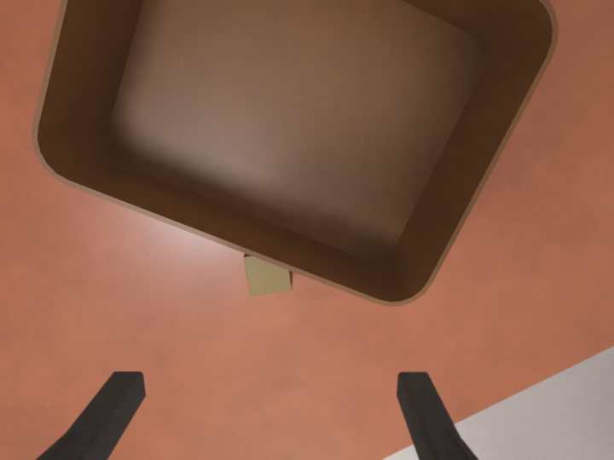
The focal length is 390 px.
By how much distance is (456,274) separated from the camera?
0.265m

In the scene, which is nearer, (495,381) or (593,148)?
(593,148)

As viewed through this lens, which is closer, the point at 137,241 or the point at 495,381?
the point at 137,241

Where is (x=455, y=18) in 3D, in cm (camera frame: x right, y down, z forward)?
(8.1, -11.6, 21.2)

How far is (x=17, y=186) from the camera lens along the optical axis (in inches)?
9.65

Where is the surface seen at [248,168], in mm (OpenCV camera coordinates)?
(-36, -39, 242)

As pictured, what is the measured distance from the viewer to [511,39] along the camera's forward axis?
0.640 feet

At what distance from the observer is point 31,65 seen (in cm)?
22.7

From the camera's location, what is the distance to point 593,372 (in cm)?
102.3

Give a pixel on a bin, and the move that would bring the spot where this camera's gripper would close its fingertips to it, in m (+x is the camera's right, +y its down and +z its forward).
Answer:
[295,123], offset (0.004, -0.114, 0.113)

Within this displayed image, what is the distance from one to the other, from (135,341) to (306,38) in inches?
9.08

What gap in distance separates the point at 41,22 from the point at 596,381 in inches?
52.43

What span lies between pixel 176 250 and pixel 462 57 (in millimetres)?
214

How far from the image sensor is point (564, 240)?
26.0 centimetres

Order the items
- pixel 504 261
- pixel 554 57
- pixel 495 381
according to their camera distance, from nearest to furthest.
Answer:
pixel 554 57, pixel 504 261, pixel 495 381

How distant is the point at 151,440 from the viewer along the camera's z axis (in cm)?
29.6

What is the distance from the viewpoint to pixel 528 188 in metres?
0.251

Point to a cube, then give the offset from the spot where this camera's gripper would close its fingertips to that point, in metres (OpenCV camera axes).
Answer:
[266,277], offset (-0.013, -0.020, 0.114)

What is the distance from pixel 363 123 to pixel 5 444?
0.354 metres
